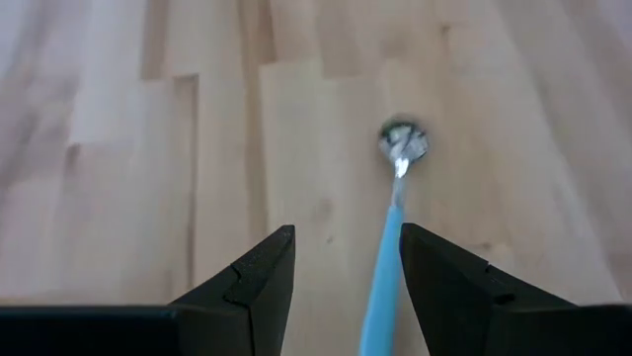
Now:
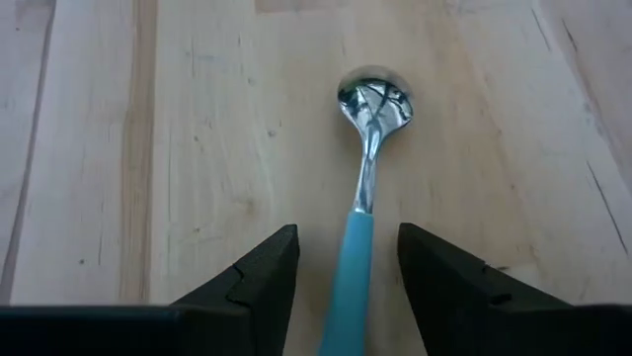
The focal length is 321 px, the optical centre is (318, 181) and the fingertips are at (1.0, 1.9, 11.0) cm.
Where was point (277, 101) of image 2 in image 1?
[338, 137]
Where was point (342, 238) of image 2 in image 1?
[383, 227]
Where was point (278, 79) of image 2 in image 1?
[338, 123]
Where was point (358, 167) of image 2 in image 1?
[393, 181]
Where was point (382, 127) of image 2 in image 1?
[410, 155]
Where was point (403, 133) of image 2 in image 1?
[422, 158]
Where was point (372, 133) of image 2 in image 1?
[403, 159]
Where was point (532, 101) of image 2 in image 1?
[512, 133]
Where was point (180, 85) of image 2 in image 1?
[277, 128]
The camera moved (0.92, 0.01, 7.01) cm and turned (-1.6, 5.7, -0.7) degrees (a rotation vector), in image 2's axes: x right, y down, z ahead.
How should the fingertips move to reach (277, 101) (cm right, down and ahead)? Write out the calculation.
Same point in image 1: (338, 137)
Lens distortion: small
With the camera's turn undone = (338, 137) rotated by (1.6, -5.7, 0.7) degrees = (307, 128)
Disparity in x = 307 - 277 = 30 px
Pixels from centre = 307 - 318 = -11 px
Depth = (focal length × move right - pixels from centre × move ahead) / disparity = (321 × 0.92 - (-11) × 7.01) / 30 = (295.32 - (-77.11)) / 30 = 372.43 / 30 = 12.4 cm
Right of the camera = (x - centre x) × depth / focal length = (277 - 318) × 12.4 / 321 = -1.6 cm
Down from the camera = (y - centre y) × depth / focal length = (101 - 181) × 12.4 / 321 = -3.1 cm
Offset = (right, down, depth) - fingertips = (-1.6, -3.1, 12.4) - (1.0, 1.9, 11.0) = (-2.6, -5.0, 1.4) cm
If I closed now, would that point be between the fingertips? no
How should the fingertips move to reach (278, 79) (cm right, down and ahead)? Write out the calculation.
Same point in image 1: (338, 123)
Lens distortion: small
With the camera's turn undone = (338, 123) rotated by (1.6, -5.7, 0.7) degrees = (307, 114)
Disparity in y = 114 - 79 = 35 px
Pixels from centre = 114 - 181 = -67 px
Depth = (focal length × move down - pixels from centre × move ahead) / disparity = (321 × 0.01 - (-67) × 7.01) / 35 = (3.21 - (-469.67)) / 35 = 472.88 / 35 = 13.5 cm
Right of the camera = (x - centre x) × depth / focal length = (278 - 318) × 13.5 / 321 = -1.7 cm
Down from the camera = (y - centre y) × depth / focal length = (79 - 181) × 13.5 / 321 = -4.3 cm
Offset = (right, down, depth) - fingertips = (-1.7, -4.3, 13.5) - (1.0, 1.9, 11.0) = (-2.7, -6.2, 2.5) cm
If I closed now, would that point be between the fingertips? no
